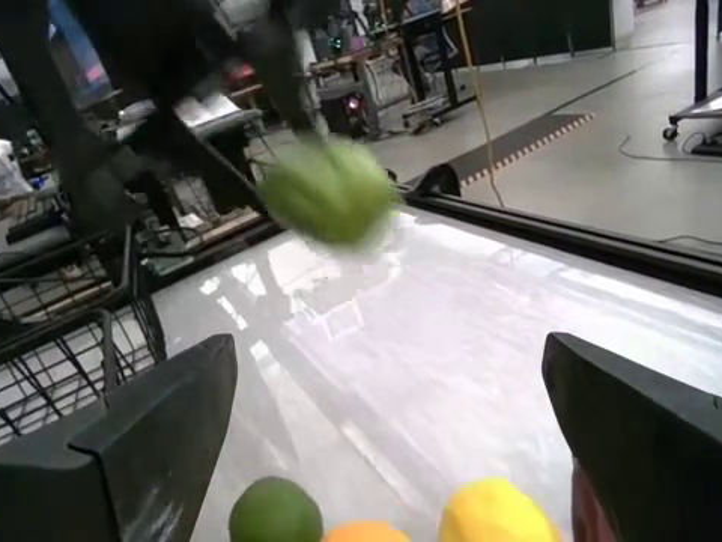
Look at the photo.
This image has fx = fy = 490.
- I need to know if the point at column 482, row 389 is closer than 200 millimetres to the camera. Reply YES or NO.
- NO.
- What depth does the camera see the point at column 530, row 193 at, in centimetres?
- 291.3 centimetres.
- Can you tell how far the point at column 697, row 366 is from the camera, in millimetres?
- 291 millimetres.
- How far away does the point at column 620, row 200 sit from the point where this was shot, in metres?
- 2.515 metres.
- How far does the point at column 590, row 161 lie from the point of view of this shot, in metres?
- 3.075 metres.
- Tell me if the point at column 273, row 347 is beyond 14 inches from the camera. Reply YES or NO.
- YES.
